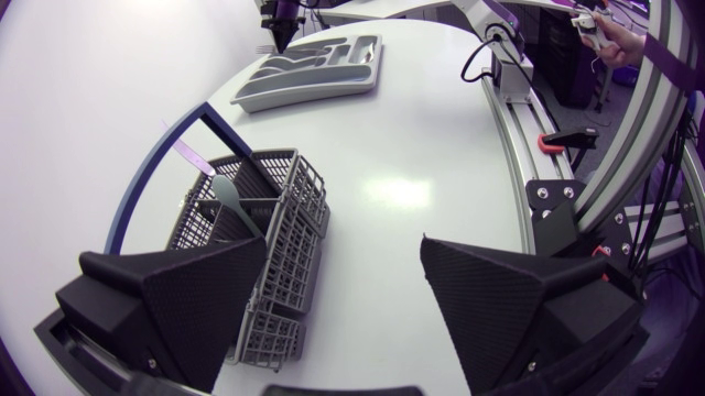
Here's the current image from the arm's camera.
Q: Taking 200 mm as the threshold, is pixel (264,132) beyond it from the camera? Return a boolean.
A: True
Q: How far off is pixel (456,164) from whoever took this picture (mm)? Reply in plain English.
A: 330 mm, roughly.
Q: Based on this photo, what's the distance between pixel (537,103) and pixel (420,301) (mm)? Reply in plain English.
A: roughly 348 mm
Q: I want to know how far pixel (357,23) is from the camera. In mm, please. Reply in plain English.
A: Its depth is about 832 mm.
Q: How far from the camera would you say pixel (401,100) is (mm)? Reply in plain English.
A: About 451 mm.
Q: Which is further into the scene, pixel (420,301) or pixel (468,85)? Reply in plain English.
A: Pixel (468,85) is deeper.
